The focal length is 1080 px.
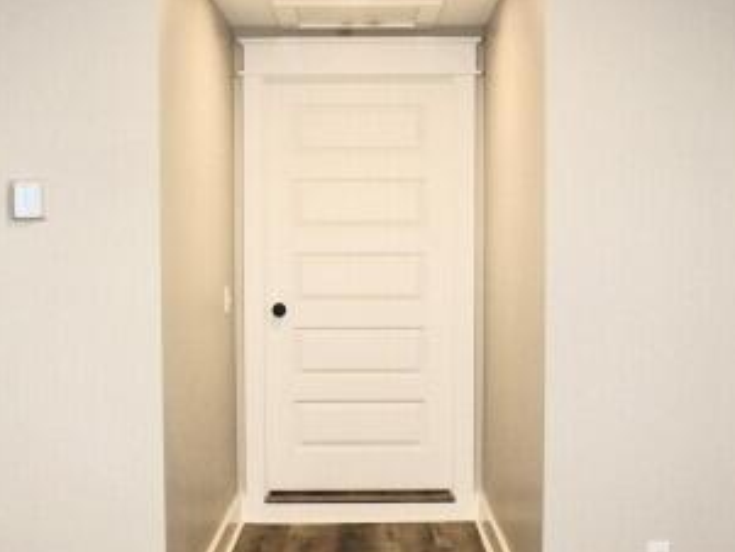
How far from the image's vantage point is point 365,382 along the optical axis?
5.32m

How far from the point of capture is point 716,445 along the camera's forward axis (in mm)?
3380

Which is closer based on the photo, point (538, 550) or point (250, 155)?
point (538, 550)

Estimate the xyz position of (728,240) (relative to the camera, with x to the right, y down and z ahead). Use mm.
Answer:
(1127, -109, 3381)

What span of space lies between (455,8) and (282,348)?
1.79 metres

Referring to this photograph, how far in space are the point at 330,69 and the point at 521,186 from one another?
5.24 ft

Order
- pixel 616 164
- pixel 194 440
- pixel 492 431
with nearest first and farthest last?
1. pixel 616 164
2. pixel 194 440
3. pixel 492 431

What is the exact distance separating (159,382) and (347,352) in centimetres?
200

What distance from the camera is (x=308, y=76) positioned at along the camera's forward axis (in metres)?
5.25

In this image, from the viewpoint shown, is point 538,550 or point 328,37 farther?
point 328,37

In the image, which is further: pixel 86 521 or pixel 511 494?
pixel 511 494

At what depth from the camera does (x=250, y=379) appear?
528cm

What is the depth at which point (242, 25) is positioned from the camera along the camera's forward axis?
5.11m

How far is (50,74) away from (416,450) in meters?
2.74

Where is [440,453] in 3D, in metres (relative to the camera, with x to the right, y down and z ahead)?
(0.37, 0.88, 5.34)

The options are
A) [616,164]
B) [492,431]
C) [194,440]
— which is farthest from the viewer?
[492,431]

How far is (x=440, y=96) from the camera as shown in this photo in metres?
5.26

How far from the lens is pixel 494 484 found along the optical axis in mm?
4738

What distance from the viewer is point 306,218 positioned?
530 cm

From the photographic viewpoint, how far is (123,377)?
3394 mm

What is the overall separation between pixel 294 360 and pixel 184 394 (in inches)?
61.6

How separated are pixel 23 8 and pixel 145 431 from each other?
135 cm

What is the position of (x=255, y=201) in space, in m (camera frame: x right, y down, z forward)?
(-0.54, -0.35, 5.26)
